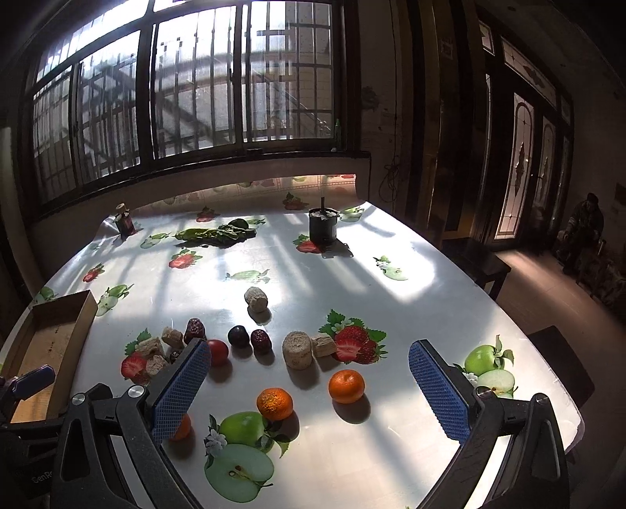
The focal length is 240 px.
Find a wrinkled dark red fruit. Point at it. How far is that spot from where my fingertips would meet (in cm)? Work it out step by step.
Where the fingertips would meet: pixel (311, 336), depth ≈ 12.9 cm
Wrinkled dark red fruit: pixel (259, 338), depth ≈ 25.1 cm
Ahead = object depth - fingertip depth = 25.1 - 12.9 = 12.2 cm
Right of the fingertips ≈ -5.5 cm
Down from the fingertips ≈ 3.8 cm
Total distance = √(ahead² + right² + down²) = √(12.2² + (-5.5)² + 3.8²) = 13.9 cm
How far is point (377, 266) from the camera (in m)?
0.407
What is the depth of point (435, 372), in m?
0.080
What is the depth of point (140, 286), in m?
0.361
